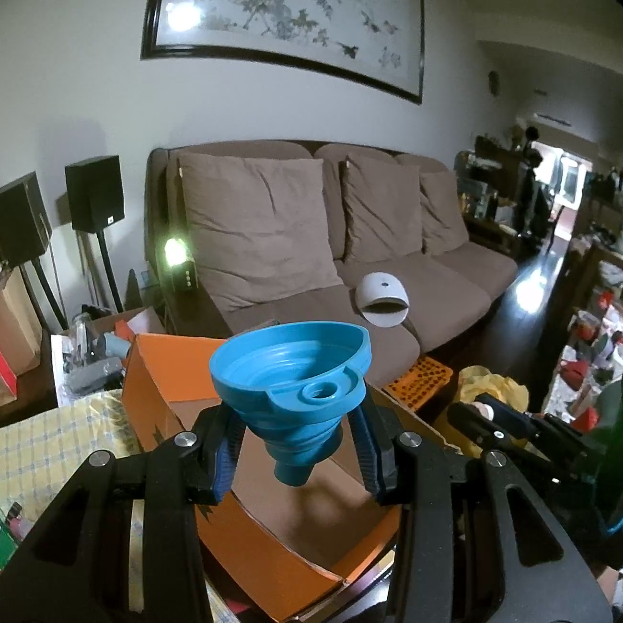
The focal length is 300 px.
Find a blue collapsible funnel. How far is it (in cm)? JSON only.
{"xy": [300, 355], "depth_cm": 12.7}
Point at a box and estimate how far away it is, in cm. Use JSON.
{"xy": [327, 526], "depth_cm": 26.2}
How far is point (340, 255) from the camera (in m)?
1.251
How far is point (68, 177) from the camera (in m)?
0.643
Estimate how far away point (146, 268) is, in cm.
101.5
